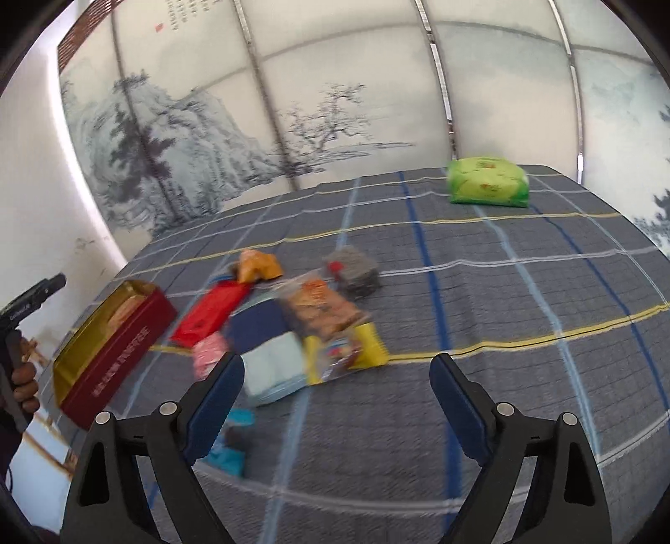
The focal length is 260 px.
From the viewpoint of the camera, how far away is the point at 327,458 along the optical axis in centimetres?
13.7

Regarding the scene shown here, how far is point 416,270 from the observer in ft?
0.869

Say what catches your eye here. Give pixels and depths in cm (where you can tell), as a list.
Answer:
- tin [113, 347]
- counter [524, 335]: 16.2 cm

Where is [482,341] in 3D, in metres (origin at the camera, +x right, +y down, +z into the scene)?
(0.113, 0.044, 0.172)

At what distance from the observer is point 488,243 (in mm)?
268

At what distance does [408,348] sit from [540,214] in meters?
0.315

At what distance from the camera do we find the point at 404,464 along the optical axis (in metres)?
0.122

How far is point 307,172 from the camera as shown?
74.1 cm

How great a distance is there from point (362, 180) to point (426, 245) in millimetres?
345

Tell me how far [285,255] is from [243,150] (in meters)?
0.560

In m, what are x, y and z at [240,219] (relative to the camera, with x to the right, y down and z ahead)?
(-0.232, -0.157, 0.586)

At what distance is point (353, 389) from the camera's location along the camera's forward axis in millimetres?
175

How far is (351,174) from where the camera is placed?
716 millimetres

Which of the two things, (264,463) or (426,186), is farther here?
(426,186)

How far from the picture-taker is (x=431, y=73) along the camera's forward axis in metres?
0.479

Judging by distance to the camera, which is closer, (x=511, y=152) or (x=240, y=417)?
(x=240, y=417)

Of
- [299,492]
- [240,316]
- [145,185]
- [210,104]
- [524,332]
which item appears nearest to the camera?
[299,492]

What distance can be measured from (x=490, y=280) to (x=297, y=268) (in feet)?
0.744
